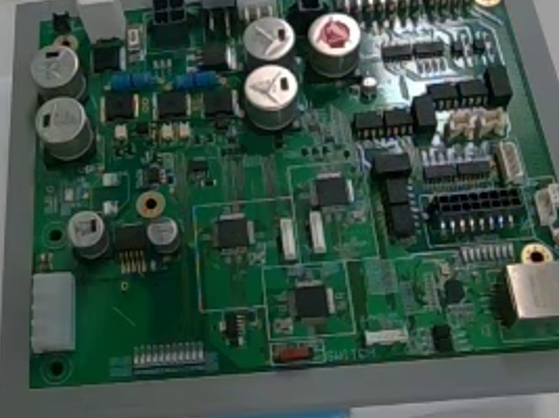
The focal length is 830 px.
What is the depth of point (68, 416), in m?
0.25
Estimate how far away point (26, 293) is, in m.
0.27
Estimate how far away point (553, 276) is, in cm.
23.8
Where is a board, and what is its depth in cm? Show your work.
Position in the image: (308, 241)
Edges: (34, 191), (552, 162)
Apparent span = √((552 − 34)² + (191 − 162)²) = 519 px
Real span ≈ 17.0 cm
Distance from the camera = focal length × real span / apparent span = 830 × 17.0 / 519 = 27.2 cm
